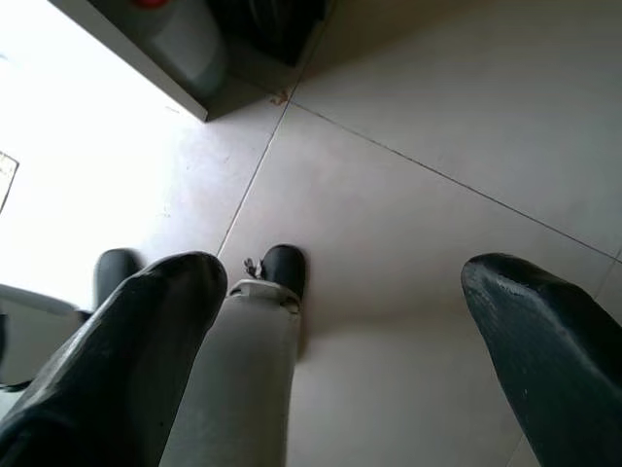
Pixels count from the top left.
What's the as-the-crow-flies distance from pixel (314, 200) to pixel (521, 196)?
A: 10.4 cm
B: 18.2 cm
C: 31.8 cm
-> C
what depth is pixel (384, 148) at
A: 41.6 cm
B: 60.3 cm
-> B
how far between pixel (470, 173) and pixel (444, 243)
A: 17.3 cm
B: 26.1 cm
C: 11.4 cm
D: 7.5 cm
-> C
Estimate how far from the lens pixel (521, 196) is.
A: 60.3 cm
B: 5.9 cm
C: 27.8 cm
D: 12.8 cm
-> A
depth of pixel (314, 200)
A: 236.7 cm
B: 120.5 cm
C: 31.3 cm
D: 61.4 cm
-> D
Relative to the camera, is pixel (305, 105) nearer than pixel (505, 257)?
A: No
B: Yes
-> A
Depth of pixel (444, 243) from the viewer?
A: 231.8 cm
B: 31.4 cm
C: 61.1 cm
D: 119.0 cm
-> C
